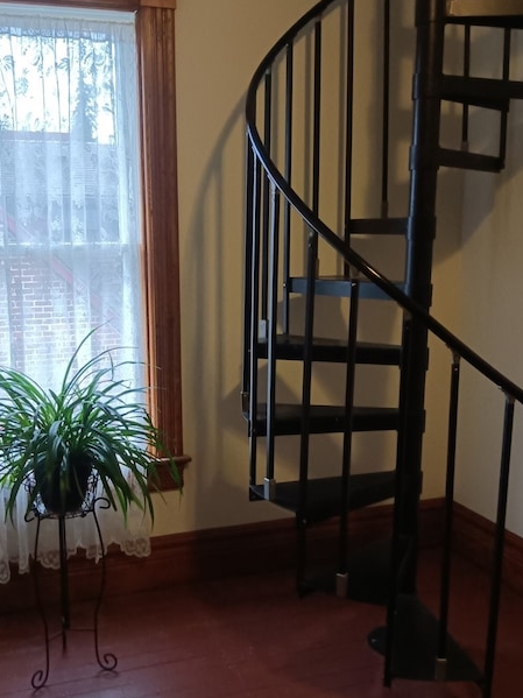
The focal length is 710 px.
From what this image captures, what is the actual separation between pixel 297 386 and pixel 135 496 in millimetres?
816

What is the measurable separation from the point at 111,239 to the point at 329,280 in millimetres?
800

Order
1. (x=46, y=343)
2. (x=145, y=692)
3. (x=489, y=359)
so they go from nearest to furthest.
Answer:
(x=145, y=692) < (x=46, y=343) < (x=489, y=359)

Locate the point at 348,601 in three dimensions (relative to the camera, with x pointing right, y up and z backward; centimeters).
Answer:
(33, -96, -268)

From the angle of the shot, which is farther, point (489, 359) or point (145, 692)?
point (489, 359)

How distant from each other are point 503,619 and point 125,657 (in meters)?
1.37

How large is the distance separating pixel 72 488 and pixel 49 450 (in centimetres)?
14

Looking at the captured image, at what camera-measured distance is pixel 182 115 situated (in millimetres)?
2605

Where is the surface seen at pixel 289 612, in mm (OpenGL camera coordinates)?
(104, -983, -2613)

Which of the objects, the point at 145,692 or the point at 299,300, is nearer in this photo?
the point at 145,692

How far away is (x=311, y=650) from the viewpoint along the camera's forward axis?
2.36m

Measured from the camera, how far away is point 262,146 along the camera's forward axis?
2.20 m

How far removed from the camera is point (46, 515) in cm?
216

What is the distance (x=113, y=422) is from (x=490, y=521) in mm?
1679

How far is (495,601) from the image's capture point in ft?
6.26

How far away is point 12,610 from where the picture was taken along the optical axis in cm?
256

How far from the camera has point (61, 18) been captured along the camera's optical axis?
2.42m

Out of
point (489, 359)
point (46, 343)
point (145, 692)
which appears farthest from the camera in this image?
point (489, 359)

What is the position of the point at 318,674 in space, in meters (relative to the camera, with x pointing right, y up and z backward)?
(0.18, -1.04, -2.23)

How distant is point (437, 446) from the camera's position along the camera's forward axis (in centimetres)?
324

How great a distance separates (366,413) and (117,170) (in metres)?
1.22

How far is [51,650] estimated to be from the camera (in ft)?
7.64

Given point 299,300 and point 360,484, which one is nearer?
point 360,484
